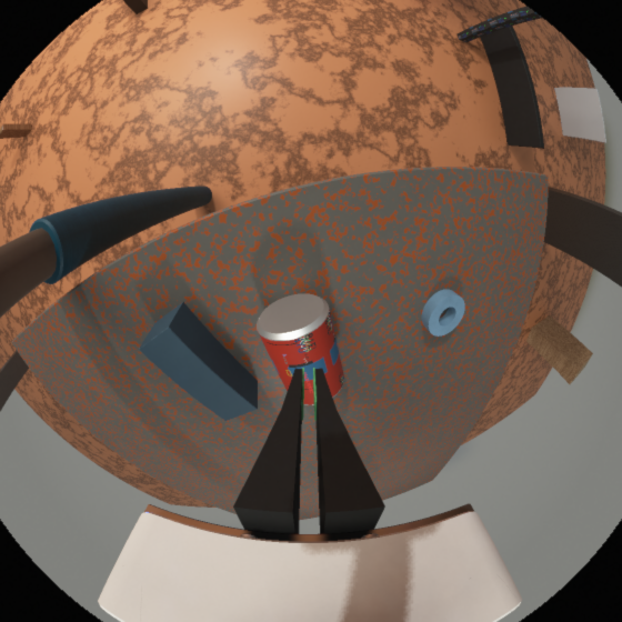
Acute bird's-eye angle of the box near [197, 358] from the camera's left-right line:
63°
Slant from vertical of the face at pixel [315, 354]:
71°
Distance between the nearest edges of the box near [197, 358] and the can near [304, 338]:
4.5 cm
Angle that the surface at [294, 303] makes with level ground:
90°
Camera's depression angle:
58°
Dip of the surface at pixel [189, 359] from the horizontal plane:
1°
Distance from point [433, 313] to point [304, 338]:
19.1 cm
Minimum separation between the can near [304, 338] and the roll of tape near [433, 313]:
13.3 cm
